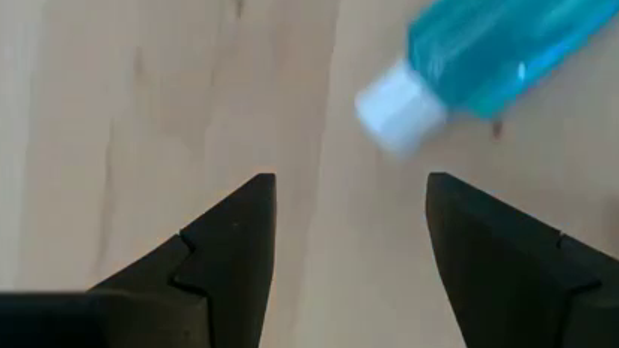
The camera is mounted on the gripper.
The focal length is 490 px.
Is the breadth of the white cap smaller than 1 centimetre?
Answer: No
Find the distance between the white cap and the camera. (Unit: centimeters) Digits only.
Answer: 14.1
